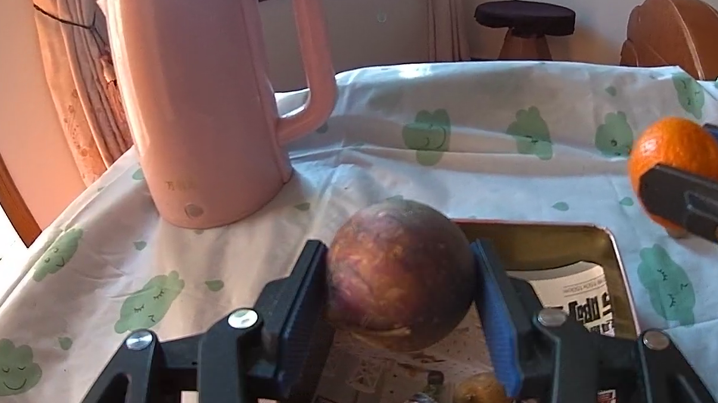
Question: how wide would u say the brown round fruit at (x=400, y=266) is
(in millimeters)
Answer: 43mm

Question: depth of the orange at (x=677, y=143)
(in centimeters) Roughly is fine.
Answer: 10cm

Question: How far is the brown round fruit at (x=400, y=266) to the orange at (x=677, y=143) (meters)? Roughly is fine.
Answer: 0.11m

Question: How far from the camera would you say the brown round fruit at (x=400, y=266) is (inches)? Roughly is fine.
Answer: 4in

